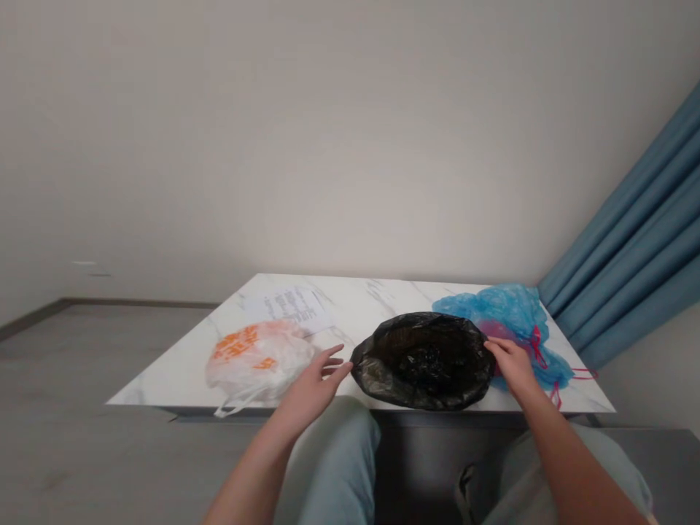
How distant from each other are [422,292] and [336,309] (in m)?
0.337

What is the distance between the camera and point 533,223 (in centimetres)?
143.0

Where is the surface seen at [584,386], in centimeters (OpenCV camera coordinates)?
(64.5, 47.1, 46.1)

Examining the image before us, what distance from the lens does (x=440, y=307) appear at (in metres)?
0.716

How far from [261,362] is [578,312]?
0.959 m

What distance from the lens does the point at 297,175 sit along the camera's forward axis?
5.942 ft

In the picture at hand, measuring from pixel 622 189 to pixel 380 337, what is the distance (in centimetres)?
82.3

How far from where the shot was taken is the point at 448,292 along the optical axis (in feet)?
2.849

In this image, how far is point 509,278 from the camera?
1538mm

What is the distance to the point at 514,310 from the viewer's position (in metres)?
0.611

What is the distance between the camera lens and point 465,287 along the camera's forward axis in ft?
2.934

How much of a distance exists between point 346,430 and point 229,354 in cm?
36.0

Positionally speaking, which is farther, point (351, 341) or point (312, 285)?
point (312, 285)

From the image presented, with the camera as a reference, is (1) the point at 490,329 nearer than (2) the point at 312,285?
Yes

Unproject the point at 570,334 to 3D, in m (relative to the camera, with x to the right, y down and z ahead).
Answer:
(0.781, 0.348, 0.619)

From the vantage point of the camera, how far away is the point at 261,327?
667 millimetres

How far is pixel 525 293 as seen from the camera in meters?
0.659

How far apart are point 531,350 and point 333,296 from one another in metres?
0.718

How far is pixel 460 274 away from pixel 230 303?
4.873ft

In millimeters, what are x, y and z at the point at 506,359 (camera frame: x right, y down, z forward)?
(262, 222, 325)
